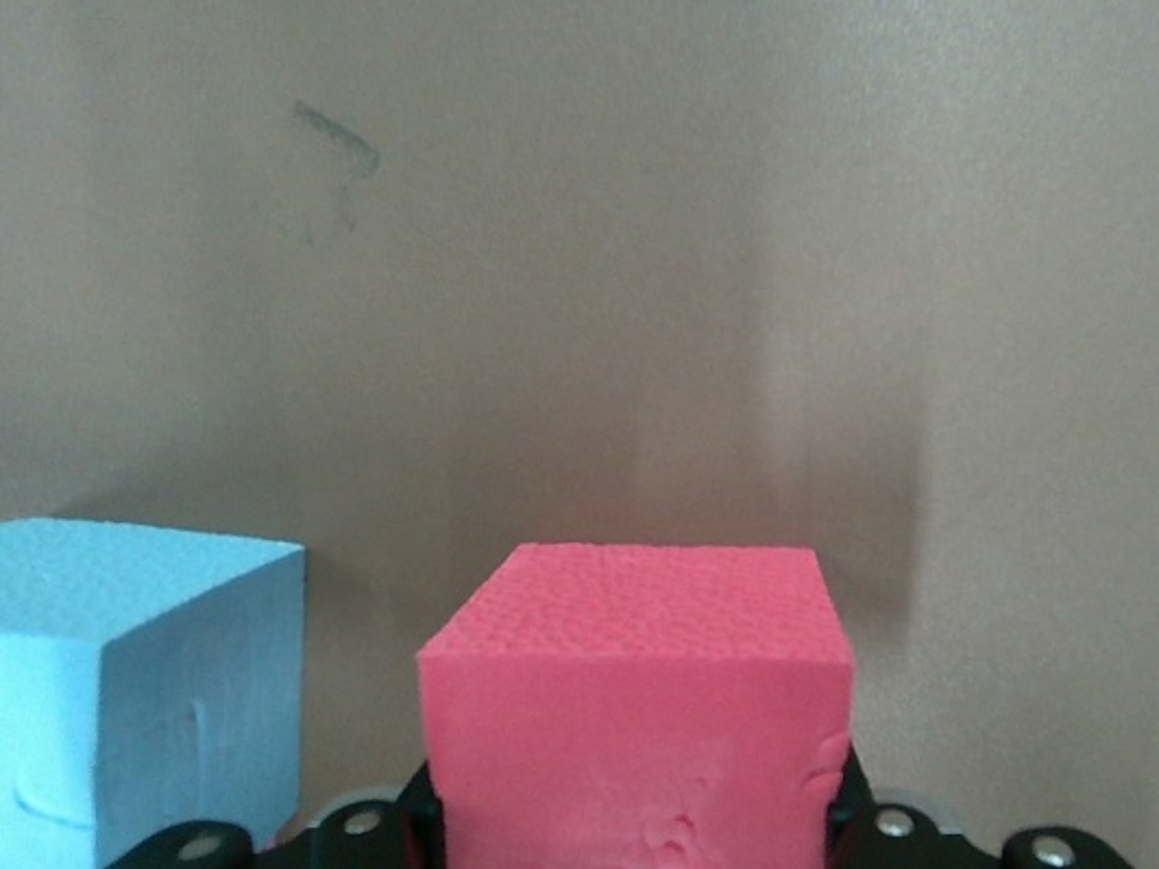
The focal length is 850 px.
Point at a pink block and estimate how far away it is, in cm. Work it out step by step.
Location: (637, 708)
Endpoints: (430, 756), (844, 756)
Apparent span = 844 - 430 = 414 px
True span ≈ 5.7 cm
Depth = focal length * true span / apparent span = 850 * 5.7 / 414 = 11.7 cm
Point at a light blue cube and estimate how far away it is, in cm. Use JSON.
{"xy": [153, 643], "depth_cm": 13.0}
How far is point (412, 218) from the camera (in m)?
0.17
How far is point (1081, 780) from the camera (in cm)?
17.4
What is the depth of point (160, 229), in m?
0.17
